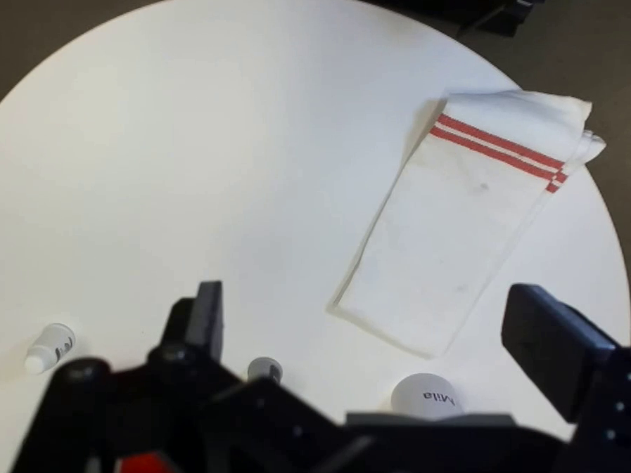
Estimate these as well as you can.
Would turning the camera right reduce the error in centring the white towel at (499, 152)?
yes
To get the white towel at (499, 152) out of the picture by the longest sideways route, do I slide it left or right?
left
